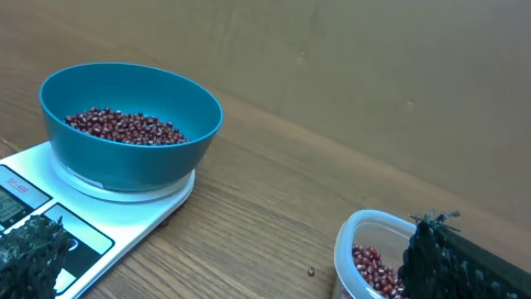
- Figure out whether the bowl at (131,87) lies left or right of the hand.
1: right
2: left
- 2
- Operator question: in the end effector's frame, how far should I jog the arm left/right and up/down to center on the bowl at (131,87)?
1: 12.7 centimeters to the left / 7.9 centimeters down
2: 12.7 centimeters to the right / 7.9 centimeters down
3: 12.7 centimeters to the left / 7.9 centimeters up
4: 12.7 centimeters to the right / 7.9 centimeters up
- 1
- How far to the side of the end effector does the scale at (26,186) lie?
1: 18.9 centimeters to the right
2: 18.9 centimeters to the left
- 2
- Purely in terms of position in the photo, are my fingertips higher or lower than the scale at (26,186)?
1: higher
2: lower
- 2
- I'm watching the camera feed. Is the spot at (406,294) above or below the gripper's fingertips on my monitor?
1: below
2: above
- 1
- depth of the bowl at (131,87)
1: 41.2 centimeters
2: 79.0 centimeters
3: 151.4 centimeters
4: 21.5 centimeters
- 1
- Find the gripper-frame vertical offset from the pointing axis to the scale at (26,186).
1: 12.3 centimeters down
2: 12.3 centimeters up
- 1
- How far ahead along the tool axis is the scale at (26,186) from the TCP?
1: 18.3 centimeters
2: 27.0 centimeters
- 1
